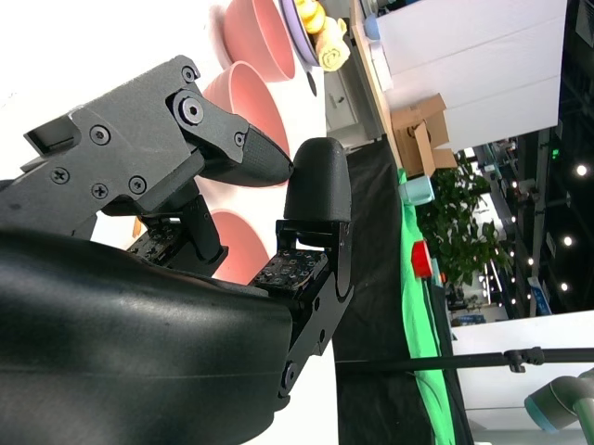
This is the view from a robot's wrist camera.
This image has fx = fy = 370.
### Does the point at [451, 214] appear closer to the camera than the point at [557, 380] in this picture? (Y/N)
N

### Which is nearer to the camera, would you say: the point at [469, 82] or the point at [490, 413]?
point at [490, 413]

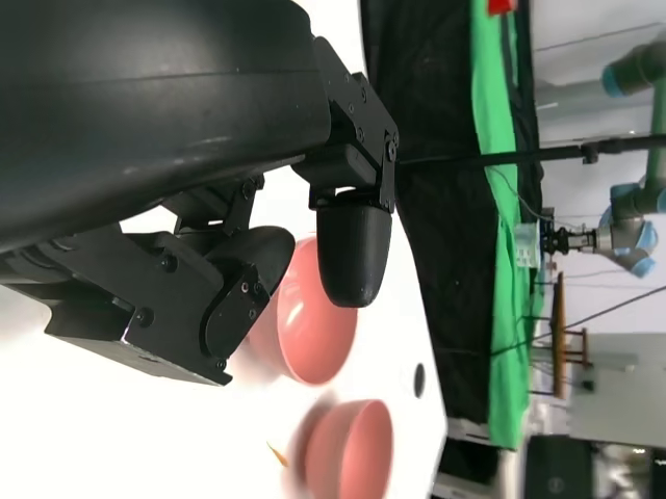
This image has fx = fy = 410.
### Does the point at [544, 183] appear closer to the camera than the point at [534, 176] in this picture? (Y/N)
N

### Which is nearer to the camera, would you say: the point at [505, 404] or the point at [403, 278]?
point at [403, 278]

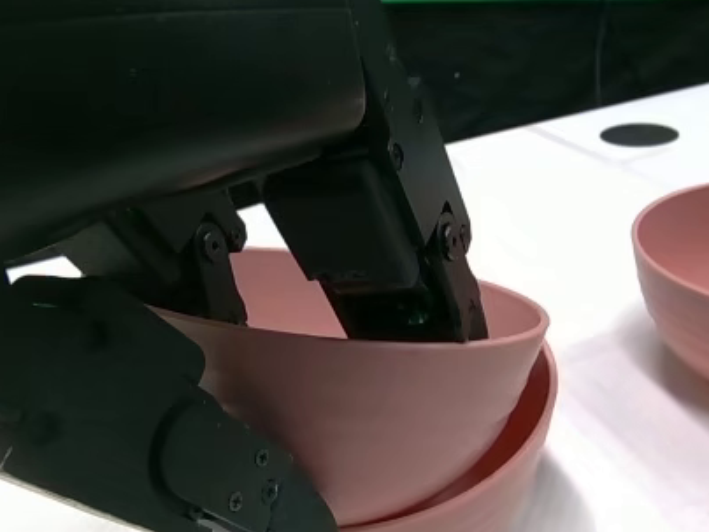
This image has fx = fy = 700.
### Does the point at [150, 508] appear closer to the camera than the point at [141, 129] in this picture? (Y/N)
N

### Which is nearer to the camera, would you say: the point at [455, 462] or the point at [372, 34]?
point at [372, 34]

